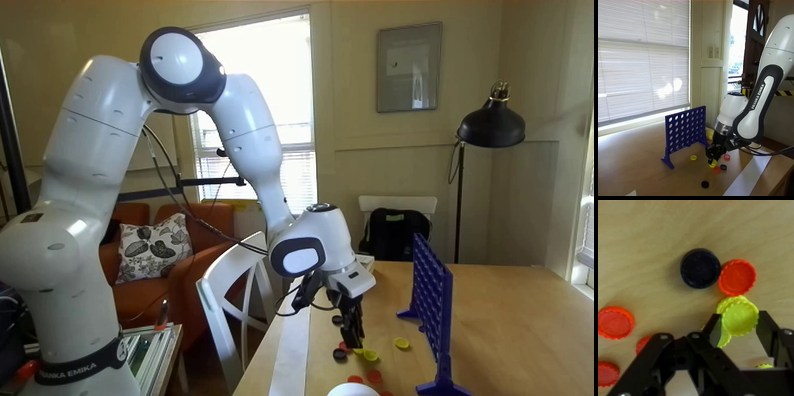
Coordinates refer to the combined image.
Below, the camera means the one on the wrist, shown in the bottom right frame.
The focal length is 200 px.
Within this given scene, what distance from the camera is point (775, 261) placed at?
0.168m

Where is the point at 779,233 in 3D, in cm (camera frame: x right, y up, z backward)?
(6.6, 5.1, -15.5)

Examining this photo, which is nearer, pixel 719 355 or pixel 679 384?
pixel 719 355

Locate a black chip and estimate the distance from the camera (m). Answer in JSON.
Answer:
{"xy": [700, 268], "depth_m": 0.156}

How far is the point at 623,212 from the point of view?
0.134m

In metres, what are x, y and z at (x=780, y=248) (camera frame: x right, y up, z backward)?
(0.070, 0.040, -0.162)

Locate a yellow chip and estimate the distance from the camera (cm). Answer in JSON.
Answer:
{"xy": [740, 320], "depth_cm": 17.2}

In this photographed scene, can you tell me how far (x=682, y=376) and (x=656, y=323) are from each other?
85mm

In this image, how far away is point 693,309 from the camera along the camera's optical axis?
0.604ft

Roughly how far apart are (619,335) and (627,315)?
0.93 inches

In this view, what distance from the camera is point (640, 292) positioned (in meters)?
0.167

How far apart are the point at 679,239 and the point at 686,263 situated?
0.018 meters

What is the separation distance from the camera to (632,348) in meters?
0.199

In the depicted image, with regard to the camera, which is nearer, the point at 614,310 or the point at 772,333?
the point at 772,333

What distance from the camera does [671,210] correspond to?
0.449ft

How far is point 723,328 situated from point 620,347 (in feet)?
0.336

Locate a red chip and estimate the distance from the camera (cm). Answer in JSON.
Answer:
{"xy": [736, 277], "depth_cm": 16.7}

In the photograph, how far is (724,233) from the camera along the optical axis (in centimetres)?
15.0

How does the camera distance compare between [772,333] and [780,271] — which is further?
[780,271]

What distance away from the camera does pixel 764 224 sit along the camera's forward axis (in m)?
0.150
